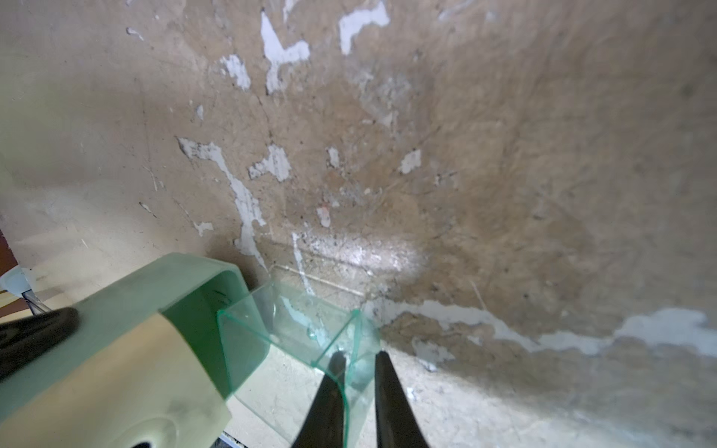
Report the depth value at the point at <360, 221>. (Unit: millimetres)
93mm
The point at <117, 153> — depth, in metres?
0.15m
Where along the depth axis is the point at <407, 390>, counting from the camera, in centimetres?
11cm
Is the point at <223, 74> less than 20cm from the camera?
Yep
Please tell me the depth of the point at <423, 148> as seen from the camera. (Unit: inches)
3in
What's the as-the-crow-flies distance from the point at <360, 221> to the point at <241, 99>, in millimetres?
65mm
